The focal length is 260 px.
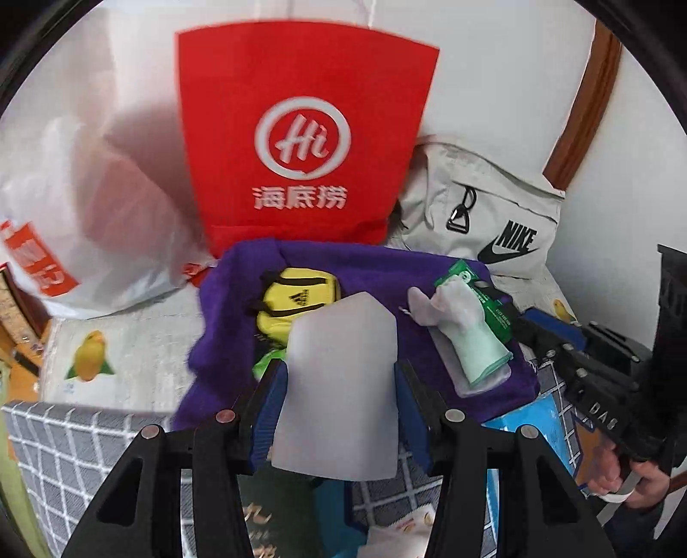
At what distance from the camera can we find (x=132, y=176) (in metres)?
0.171

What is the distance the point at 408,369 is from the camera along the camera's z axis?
0.348 ft

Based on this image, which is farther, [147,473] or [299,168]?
[299,168]

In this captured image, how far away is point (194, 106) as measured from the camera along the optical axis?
0.156 meters

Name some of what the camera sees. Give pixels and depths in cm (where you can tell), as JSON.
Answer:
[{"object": "yellow pouch", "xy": [296, 302], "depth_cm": 24.9}, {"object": "flat grey-white sheet", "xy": [338, 386], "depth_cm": 10.3}, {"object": "purple towel", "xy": [365, 279], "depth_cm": 31.8}, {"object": "white Miniso bag", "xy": [64, 193]}, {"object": "red paper bag", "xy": [301, 137], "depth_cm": 20.5}, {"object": "beige Nike bag", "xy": [485, 205], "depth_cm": 29.8}]

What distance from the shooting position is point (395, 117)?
0.660 ft

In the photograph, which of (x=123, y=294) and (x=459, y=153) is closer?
(x=123, y=294)

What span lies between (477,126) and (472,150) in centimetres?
15.7

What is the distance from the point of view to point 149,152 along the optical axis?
240mm

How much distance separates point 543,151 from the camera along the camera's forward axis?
1.321ft

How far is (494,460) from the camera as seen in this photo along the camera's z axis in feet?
0.197

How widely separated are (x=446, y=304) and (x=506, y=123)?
40.2 cm

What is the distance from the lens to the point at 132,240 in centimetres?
18.7

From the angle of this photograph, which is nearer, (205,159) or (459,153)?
(205,159)

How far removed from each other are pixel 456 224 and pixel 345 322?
0.265 m

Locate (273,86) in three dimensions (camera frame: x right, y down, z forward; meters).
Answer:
(-0.054, -0.173, 0.160)

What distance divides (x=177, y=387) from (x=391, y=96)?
33.8 cm

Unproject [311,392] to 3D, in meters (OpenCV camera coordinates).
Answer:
(-0.012, 0.040, 0.106)
